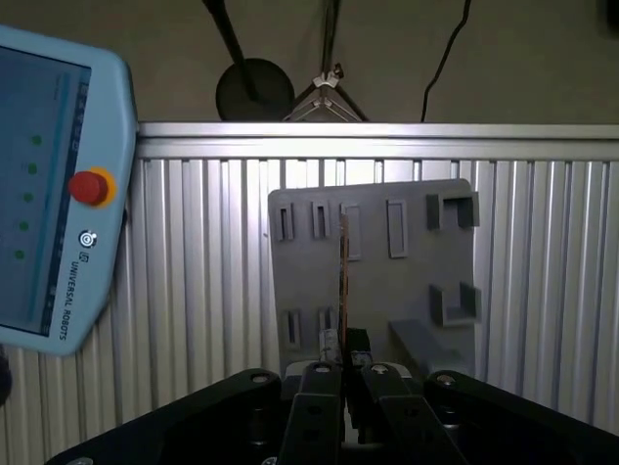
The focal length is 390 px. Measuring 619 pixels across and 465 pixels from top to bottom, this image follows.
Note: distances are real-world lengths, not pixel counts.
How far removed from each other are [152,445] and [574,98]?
5.194 ft

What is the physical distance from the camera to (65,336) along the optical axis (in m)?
0.37

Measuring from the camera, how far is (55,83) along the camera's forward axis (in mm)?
351

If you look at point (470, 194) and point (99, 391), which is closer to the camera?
point (470, 194)

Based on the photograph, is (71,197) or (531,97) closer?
(71,197)

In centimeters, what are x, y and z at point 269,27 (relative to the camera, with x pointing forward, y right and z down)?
(123.4, -12.8, -65.2)

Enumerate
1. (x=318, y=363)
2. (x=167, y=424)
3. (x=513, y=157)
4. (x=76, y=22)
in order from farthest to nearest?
(x=76, y=22), (x=513, y=157), (x=318, y=363), (x=167, y=424)

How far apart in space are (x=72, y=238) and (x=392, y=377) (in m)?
0.35

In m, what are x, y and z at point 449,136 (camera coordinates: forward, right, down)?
(0.396, 0.143, -0.098)

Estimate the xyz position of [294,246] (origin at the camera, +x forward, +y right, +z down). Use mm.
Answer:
(394, -15, 14)

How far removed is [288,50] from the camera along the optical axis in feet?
4.06

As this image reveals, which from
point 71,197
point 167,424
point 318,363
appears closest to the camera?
point 167,424

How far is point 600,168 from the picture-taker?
0.40m

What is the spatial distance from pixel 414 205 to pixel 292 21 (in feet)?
3.52

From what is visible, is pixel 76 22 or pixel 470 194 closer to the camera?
pixel 470 194

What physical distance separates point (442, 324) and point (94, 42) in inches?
55.19

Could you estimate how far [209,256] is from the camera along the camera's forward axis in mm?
402

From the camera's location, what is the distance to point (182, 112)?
4.137 ft

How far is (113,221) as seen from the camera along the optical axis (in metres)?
0.36

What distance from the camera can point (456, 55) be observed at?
126.1 cm

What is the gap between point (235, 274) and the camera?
0.40 metres

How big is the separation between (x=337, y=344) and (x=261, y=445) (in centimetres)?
5.7

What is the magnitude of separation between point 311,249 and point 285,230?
3.3 cm
